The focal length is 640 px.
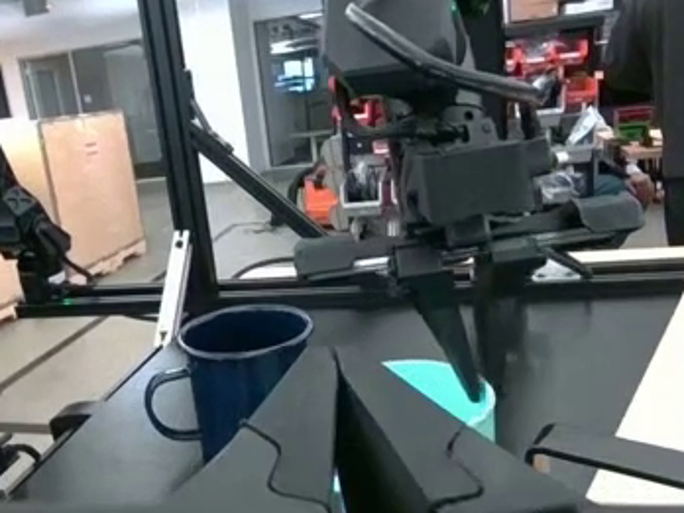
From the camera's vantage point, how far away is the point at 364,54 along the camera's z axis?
0.994 feet

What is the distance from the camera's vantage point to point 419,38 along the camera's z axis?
0.30 meters

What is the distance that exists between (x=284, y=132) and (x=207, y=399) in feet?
14.89

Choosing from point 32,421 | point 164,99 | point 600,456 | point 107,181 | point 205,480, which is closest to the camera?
point 205,480

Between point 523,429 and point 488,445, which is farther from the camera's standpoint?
point 523,429

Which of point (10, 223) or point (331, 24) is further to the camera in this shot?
point (10, 223)

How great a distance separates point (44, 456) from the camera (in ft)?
1.54

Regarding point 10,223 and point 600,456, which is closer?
point 600,456

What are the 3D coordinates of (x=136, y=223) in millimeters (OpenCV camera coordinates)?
(-1240, -202, 3697)

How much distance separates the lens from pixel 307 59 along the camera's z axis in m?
4.74

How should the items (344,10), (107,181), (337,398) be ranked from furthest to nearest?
(107,181)
(344,10)
(337,398)

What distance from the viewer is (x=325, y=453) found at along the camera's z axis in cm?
6.7

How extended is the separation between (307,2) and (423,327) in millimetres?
4483

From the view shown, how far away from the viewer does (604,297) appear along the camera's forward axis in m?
0.70

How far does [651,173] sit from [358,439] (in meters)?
2.12

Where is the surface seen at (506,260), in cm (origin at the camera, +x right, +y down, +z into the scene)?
(8.8, 0.2, 35.8)

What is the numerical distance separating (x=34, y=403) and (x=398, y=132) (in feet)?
8.36

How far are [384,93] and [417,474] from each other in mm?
282

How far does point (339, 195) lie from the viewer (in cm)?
233.9

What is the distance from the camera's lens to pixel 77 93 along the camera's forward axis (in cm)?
452.3

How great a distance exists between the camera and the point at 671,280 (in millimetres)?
697

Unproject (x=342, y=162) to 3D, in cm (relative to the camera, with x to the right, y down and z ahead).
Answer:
(-0.4, -34.0, 230.2)

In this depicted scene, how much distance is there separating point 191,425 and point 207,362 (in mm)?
106
